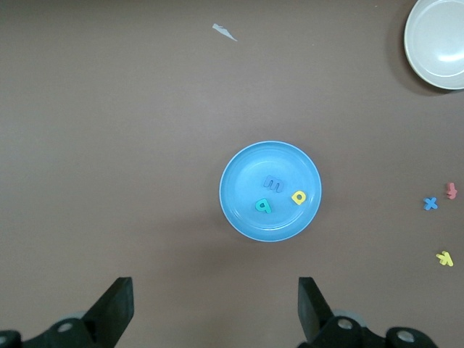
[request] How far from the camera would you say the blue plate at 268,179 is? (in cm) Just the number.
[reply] 56
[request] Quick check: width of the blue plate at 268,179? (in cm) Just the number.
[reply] 20
